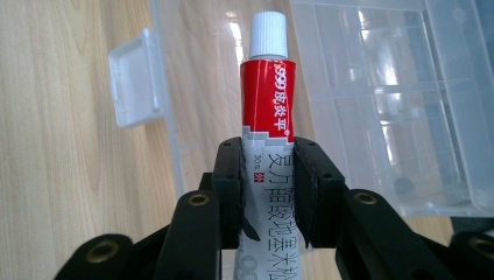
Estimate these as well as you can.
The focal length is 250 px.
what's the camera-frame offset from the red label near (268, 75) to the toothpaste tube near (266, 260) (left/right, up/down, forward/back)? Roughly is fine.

0 centimeters to the left, 7 centimeters down, 0 centimeters forward

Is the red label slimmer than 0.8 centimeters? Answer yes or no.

no

